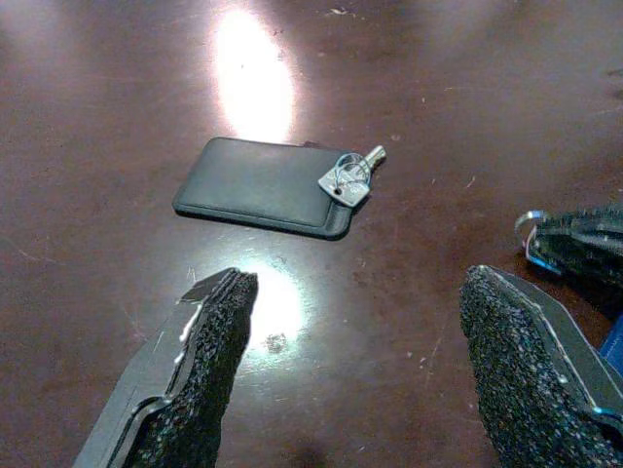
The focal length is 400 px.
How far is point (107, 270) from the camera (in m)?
0.213
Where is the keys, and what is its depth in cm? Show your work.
Position in the image: (348, 180)
Edges: (340, 157), (370, 186)
Apparent size = sqrt((370 - 340)**2 + (186 - 157)**2) = 42 px
Actual size ~ 2.6 cm
Depth = focal length * actual size / apparent size = 400 * 2.6 / 42 = 24.8 cm
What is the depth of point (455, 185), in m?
0.232
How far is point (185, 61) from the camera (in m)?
0.332
